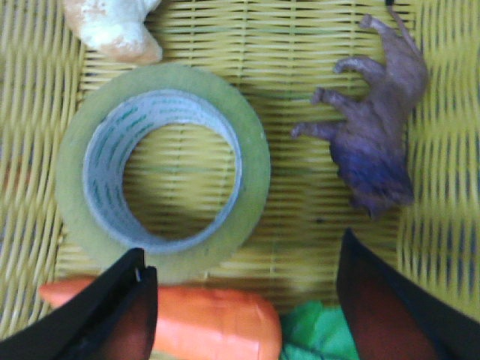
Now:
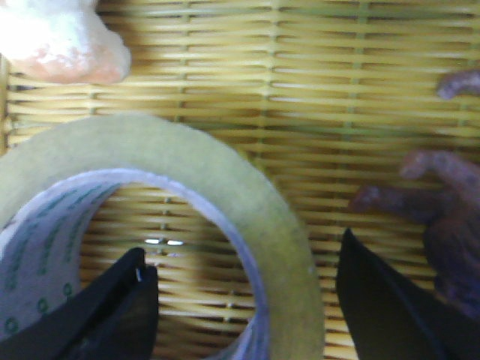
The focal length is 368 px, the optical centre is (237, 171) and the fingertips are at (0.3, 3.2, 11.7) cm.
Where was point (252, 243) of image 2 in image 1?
[233, 123]
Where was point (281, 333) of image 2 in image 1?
[248, 167]
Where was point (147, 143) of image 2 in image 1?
[179, 77]
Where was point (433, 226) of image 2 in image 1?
[333, 139]
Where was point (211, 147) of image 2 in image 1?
[212, 78]
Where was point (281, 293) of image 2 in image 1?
[248, 148]
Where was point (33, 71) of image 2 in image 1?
[111, 53]
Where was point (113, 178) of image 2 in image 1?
[158, 101]
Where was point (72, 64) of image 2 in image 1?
[133, 49]
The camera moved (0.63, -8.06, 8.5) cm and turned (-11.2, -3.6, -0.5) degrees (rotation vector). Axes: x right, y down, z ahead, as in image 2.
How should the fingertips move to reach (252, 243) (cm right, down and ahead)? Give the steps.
Same point in image 1: (233, 123)
Lens distortion: small
Without the rotation = (233, 123) rotated by (11.2, 3.6, 0.5) degrees = (257, 47)
Shift in y = 47 - 243 = -196 px
Pixels from centre = 47 - 171 = -124 px
Depth = (focal length * move down - pixels from centre * move ahead) / shift = (368 * (-8.06) - (-124) * 8.5) / (-196) = (-2966.08 - (-1054)) / (-196) = -1912.08 / (-196) = 9.8 cm
Right of the camera = (x - centre x) * depth / focal length = (252 - 237) * 9.8 / 368 = 0.4 cm
Down from the camera = (y - centre y) * depth / focal length = (243 - 171) * 9.8 / 368 = 1.9 cm
Offset = (right, down, depth) - fingertips = (0.4, 1.9, 9.8) - (0.3, 3.2, 11.7) = (0.1, -1.3, -1.9) cm
Between the fingers? no
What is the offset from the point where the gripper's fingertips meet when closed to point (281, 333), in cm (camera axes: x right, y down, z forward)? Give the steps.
Same point in image 1: (248, 167)
Lens distortion: small
Without the rotation = (248, 167) rotated by (11.2, 3.6, 0.5) degrees = (272, 94)
Shift in y = 94 - 333 = -239 px
Pixels from centre = 94 - 171 = -77 px
Depth = (focal length * move down - pixels from centre * move ahead) / shift = (368 * (-8.06) - (-77) * 8.5) / (-239) = (-2966.08 - (-654.5)) / (-239) = -2311.58 / (-239) = 9.7 cm
Right of the camera = (x - centre x) * depth / focal length = (281 - 237) * 9.7 / 368 = 1.2 cm
Down from the camera = (y - centre y) * depth / focal length = (333 - 171) * 9.7 / 368 = 4.3 cm
Offset = (right, down, depth) - fingertips = (1.2, 4.3, 9.7) - (0.3, 3.2, 11.7) = (0.9, 1.1, -2.0) cm
Between the fingers? yes
